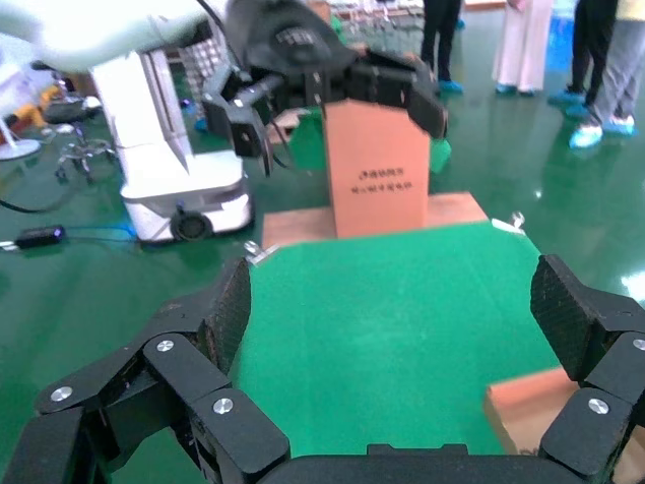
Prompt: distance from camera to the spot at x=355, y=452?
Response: about 56.6cm

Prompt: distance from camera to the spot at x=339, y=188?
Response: about 130.6cm

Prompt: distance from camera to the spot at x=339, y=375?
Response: about 67.3cm

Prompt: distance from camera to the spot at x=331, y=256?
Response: about 93.1cm

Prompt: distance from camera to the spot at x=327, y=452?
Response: about 57.1cm

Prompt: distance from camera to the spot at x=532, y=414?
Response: about 57.2cm

